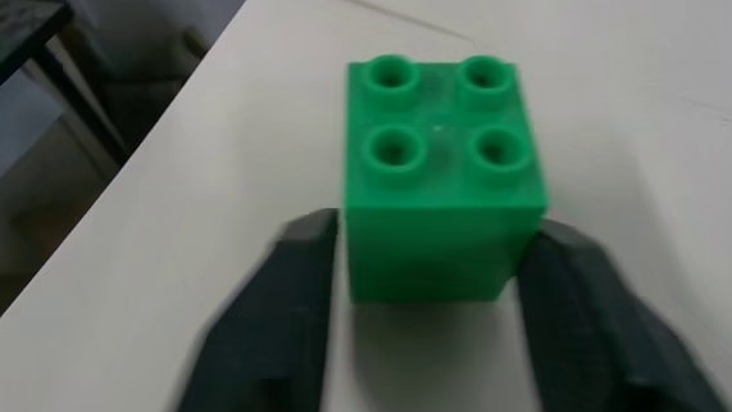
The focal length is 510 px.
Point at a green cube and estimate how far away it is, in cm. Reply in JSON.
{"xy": [446, 197], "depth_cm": 8.1}
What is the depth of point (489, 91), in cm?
8.8
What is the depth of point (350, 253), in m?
0.09
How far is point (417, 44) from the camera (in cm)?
16.0
